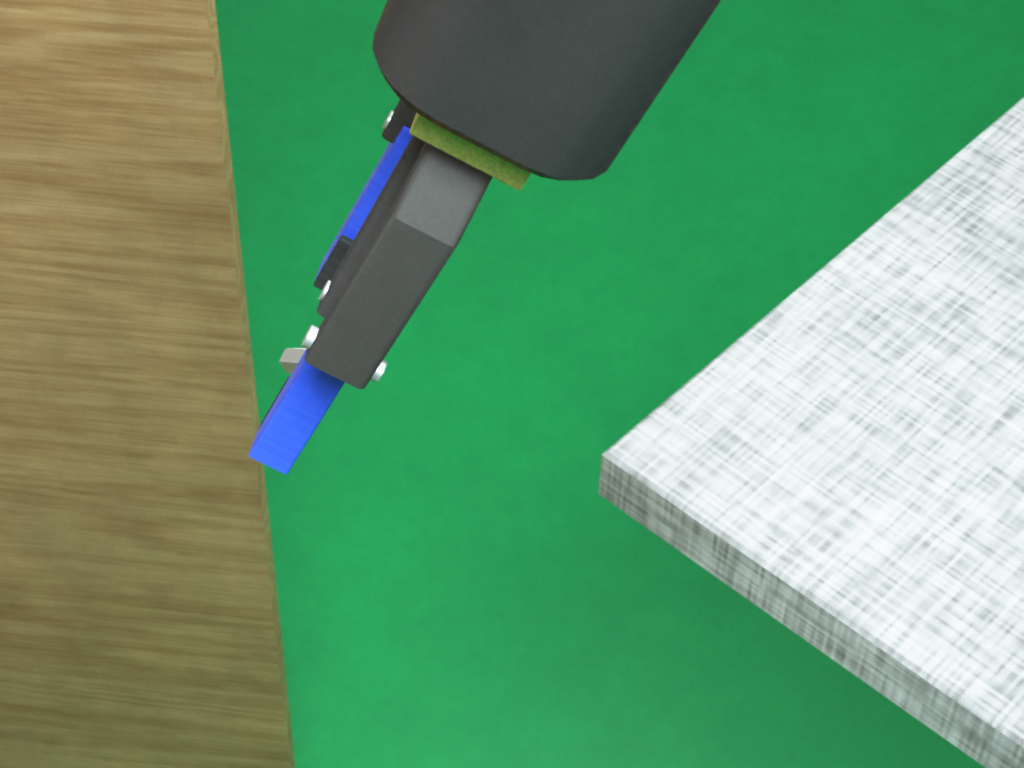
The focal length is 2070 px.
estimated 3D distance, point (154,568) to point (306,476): 0.56 metres
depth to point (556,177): 0.36 metres
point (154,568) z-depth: 1.19 metres
